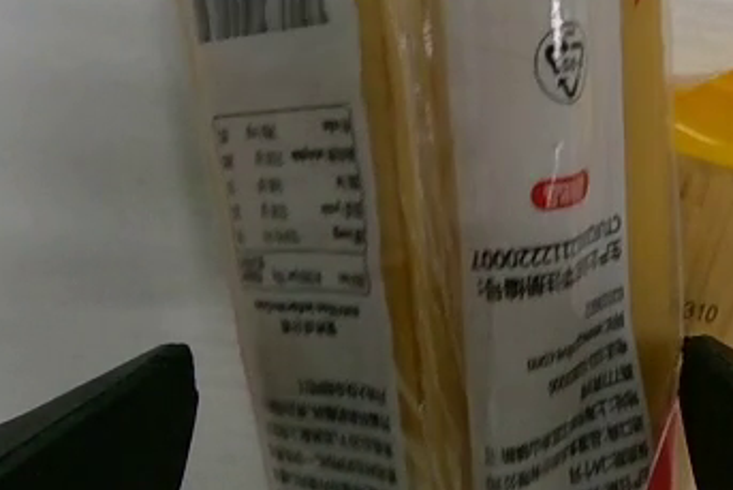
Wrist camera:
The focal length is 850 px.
By how much, and which way, is the red bag at 494,93 off to the side of the gripper in cm? Right 0.9 centimetres
What forward advance puts the fingertips level with the red bag at 494,93 in cm? 1.1 centimetres
